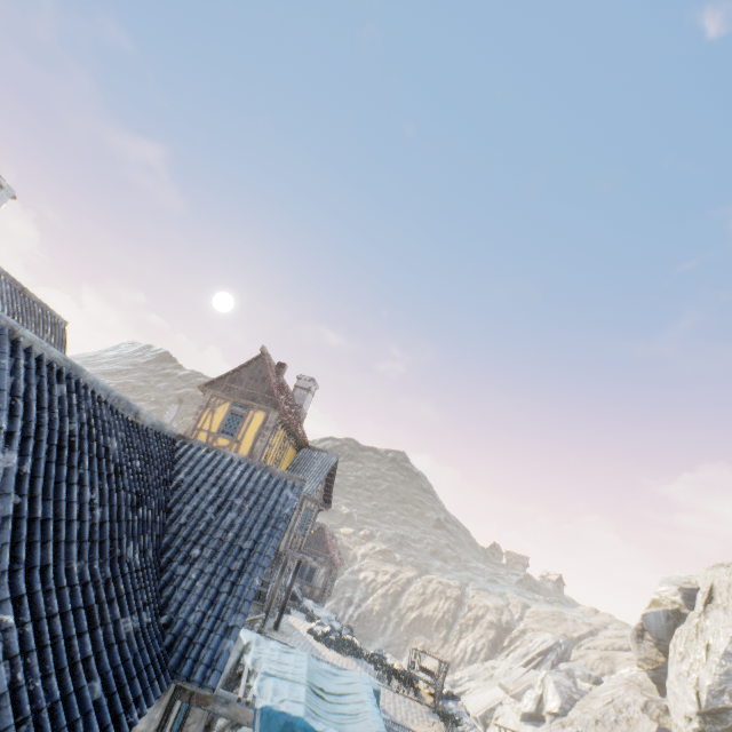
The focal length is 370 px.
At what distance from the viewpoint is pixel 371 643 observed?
50094 millimetres

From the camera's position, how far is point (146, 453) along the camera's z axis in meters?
6.44

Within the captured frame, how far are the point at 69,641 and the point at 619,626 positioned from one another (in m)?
89.6

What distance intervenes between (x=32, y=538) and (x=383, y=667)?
75.2ft

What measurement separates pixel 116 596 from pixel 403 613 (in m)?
64.4

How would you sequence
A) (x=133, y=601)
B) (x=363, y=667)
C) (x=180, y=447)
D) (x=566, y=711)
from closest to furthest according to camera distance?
(x=133, y=601)
(x=180, y=447)
(x=363, y=667)
(x=566, y=711)

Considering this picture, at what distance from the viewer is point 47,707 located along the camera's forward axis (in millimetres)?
2854

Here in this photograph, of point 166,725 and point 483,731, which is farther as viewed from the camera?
point 483,731

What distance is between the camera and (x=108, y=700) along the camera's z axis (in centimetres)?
350

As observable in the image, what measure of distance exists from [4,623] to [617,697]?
45248mm

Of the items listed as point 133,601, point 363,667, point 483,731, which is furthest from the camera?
point 483,731

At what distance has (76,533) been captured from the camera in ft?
13.0

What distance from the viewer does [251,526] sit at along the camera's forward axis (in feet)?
22.5

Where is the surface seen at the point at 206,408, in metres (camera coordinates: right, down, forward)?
(-8.12, 2.18, 18.62)

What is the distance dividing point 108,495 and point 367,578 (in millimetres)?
70223

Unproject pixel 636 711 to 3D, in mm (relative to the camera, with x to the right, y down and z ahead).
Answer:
(21525, 27532, 29125)

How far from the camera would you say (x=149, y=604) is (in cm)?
501

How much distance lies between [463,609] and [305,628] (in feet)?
166

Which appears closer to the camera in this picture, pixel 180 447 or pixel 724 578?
pixel 180 447

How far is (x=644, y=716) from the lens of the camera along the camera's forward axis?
28125mm

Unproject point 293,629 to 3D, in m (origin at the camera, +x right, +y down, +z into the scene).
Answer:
(-4.31, 15.66, 21.73)

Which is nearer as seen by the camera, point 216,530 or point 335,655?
point 216,530

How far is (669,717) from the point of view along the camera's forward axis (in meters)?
27.6
